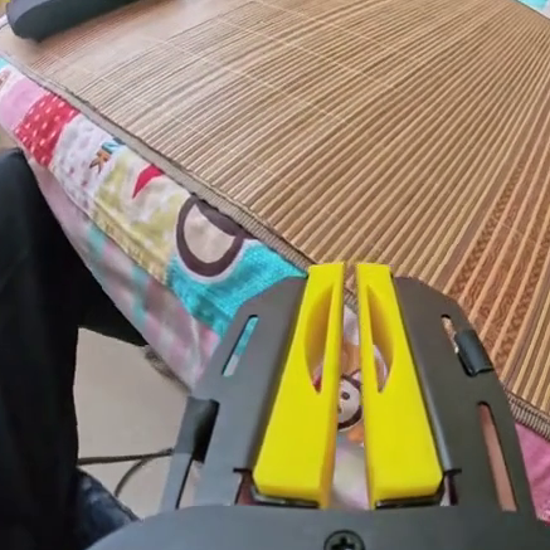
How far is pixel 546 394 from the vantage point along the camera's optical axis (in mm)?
232

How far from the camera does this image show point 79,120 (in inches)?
16.59

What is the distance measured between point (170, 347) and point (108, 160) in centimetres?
22.4

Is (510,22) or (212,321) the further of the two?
(510,22)

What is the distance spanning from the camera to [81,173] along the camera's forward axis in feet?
1.271

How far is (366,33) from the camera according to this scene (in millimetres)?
499

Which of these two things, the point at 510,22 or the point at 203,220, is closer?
the point at 203,220

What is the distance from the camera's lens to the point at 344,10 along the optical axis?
547mm

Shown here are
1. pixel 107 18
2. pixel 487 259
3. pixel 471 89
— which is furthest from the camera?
pixel 107 18

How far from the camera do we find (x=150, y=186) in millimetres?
361

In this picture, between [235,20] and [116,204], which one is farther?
[235,20]

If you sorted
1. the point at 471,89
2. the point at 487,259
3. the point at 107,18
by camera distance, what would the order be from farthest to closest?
1. the point at 107,18
2. the point at 471,89
3. the point at 487,259

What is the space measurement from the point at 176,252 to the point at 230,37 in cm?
40.0

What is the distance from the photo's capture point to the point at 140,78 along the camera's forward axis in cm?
45.9

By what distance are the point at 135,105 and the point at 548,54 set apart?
2.588 feet

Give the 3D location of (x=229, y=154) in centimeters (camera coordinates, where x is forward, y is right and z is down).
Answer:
(36.8, -5.1, -12.9)

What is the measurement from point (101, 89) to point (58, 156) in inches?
4.93

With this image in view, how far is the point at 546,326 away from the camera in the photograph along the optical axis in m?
0.259

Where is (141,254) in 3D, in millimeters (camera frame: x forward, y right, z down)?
(354, -138, -20)

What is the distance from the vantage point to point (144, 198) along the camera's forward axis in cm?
35.9

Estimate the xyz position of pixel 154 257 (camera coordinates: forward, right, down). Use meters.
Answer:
(0.347, -0.122, -0.017)

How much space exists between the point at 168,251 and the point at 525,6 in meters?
1.091

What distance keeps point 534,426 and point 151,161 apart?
1.498 feet
